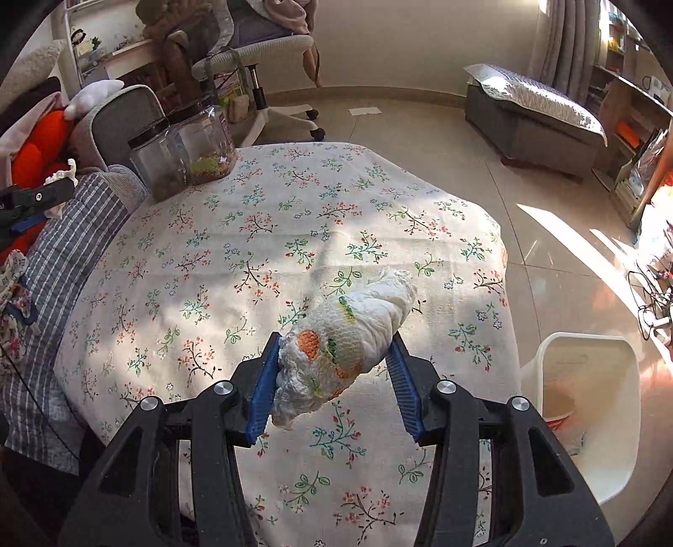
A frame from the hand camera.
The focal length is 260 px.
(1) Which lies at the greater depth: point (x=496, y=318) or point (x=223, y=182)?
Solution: point (x=223, y=182)
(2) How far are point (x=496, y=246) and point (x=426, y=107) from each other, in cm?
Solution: 143.3
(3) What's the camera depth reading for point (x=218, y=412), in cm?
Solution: 6.1
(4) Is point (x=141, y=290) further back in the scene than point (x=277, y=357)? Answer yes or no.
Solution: yes
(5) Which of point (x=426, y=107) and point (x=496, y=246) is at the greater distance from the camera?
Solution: point (x=426, y=107)
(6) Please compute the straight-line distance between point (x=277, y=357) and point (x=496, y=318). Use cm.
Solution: 21.2
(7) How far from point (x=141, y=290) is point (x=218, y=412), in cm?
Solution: 34.4
